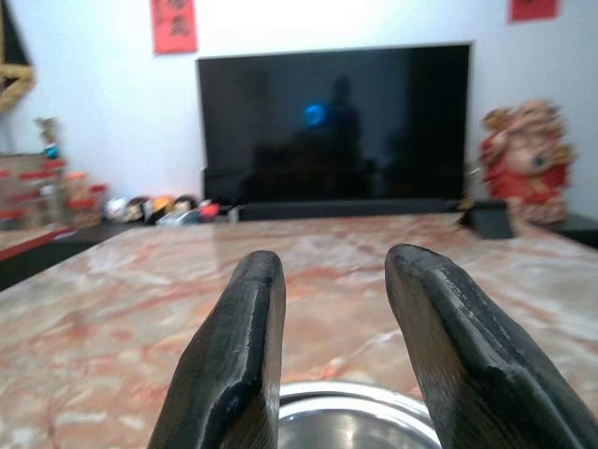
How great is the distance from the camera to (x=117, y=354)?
36.4 cm

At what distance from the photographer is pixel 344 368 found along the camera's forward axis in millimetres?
322

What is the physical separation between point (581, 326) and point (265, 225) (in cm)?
61.0

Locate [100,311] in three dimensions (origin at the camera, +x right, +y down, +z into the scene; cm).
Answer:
(-24.1, 11.4, 46.1)

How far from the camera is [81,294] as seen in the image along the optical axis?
0.519 meters

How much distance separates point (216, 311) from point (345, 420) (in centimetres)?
16.6

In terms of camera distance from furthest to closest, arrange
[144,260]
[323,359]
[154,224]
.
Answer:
[154,224]
[144,260]
[323,359]

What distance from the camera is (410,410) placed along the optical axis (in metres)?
0.201

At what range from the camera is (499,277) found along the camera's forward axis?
488 mm

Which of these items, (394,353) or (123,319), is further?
(123,319)

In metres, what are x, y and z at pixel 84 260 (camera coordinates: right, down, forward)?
(-0.381, 0.077, 0.676)

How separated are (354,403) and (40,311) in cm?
43.8

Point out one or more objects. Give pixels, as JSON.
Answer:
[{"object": "red figurine", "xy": [523, 158]}, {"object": "dark TV screen", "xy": [333, 126]}]

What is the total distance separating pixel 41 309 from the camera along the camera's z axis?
479 mm

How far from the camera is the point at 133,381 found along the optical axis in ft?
1.048

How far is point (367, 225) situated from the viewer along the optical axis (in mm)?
803

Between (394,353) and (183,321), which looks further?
(183,321)

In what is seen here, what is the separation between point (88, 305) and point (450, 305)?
0.514 metres
